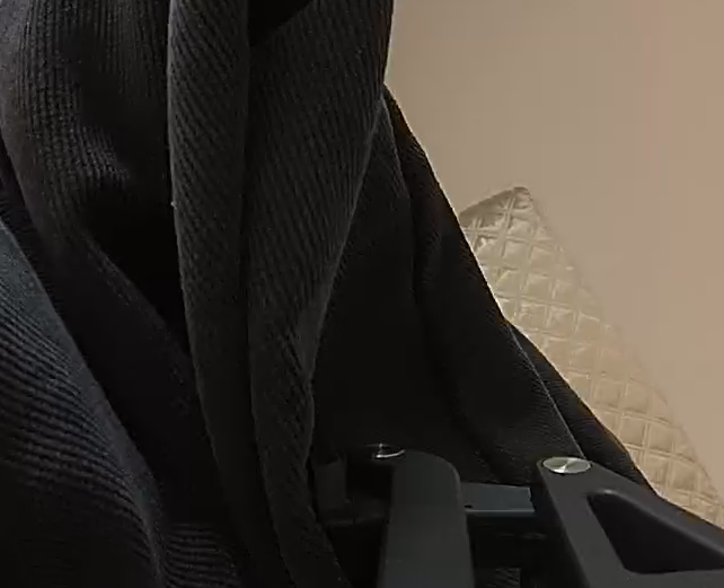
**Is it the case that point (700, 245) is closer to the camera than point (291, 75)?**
No

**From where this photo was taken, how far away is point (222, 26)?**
8.7 cm

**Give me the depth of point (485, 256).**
133.5 cm

